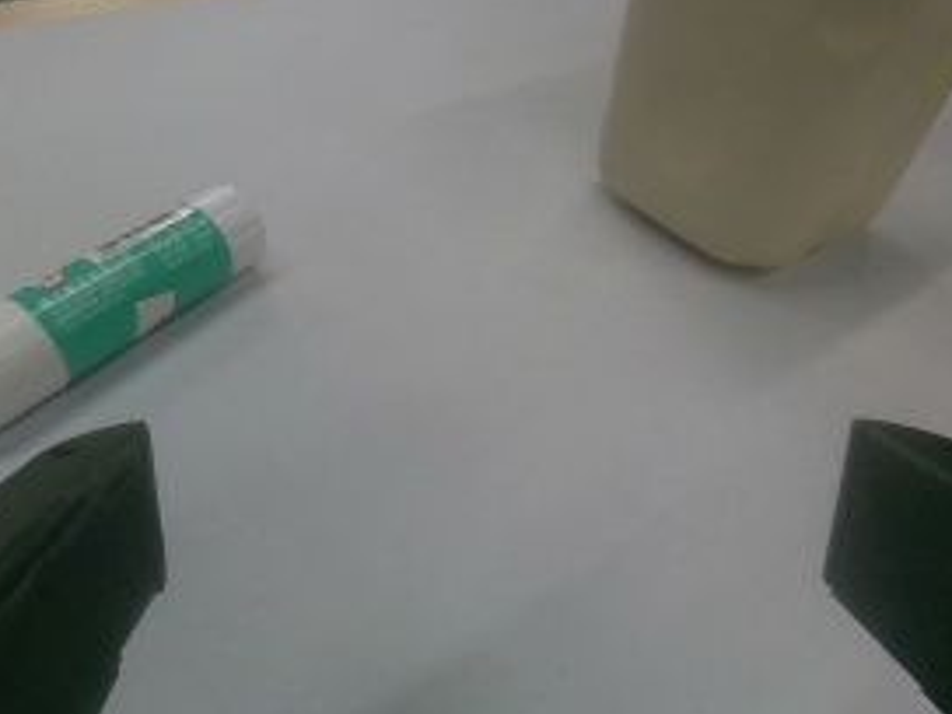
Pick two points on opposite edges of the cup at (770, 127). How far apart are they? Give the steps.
True size ≈ 9.6 cm
Opposite edges: (603, 127), (929, 127)
Size in pixels = 929 - 603 = 326 px
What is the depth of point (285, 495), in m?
0.178
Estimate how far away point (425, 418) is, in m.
0.196
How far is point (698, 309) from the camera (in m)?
0.232
